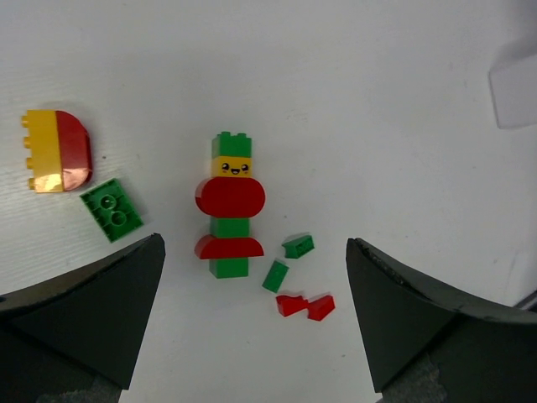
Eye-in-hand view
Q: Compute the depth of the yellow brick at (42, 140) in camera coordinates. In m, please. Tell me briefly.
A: The yellow brick at (42, 140) lies at roughly 0.248 metres from the camera.
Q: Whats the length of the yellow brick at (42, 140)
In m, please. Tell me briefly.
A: The estimated length of the yellow brick at (42, 140) is 0.062 metres.
